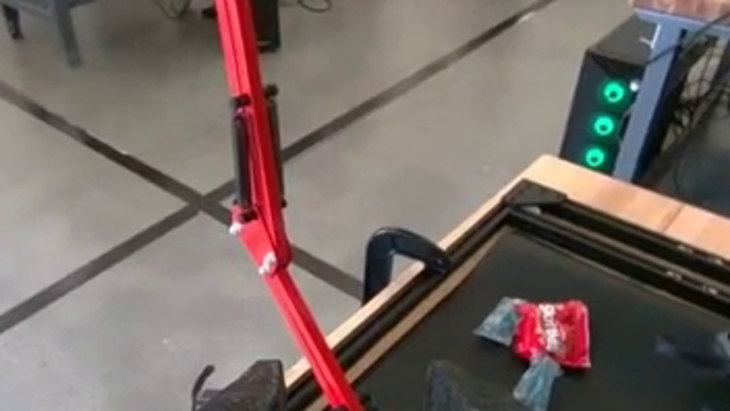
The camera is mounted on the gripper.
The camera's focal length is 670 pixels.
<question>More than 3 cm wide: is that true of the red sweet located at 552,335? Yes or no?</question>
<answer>Yes.</answer>
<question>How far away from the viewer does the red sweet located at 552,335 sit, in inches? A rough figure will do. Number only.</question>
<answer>26</answer>
